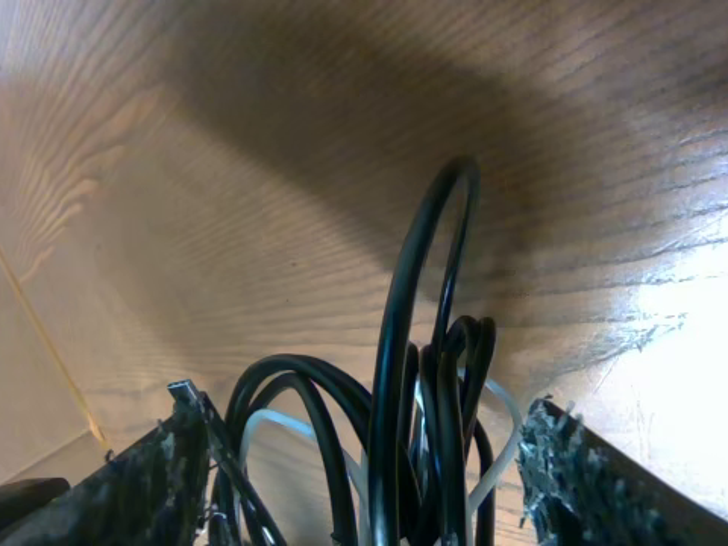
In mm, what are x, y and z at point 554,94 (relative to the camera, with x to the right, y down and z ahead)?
(55, -52, 143)

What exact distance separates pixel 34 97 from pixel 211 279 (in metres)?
0.246

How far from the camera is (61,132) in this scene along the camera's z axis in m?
0.397

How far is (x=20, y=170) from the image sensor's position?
0.509 metres

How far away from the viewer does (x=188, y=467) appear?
0.264 feet

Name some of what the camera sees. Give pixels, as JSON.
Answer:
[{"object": "white cable", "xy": [288, 423]}]

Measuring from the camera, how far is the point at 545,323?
17.6 centimetres

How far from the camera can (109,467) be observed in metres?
0.067

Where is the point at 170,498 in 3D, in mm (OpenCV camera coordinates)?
(-30, 34, 74)

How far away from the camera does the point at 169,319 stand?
40.5 cm

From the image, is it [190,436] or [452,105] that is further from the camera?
[452,105]

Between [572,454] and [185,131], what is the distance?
265mm

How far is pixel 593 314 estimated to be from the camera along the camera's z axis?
0.163m

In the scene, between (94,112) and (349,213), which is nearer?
(349,213)

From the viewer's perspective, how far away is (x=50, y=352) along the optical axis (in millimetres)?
770

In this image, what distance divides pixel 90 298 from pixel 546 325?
1.667 feet

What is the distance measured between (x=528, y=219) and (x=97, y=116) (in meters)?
0.315

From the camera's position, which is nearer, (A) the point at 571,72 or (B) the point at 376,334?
(A) the point at 571,72
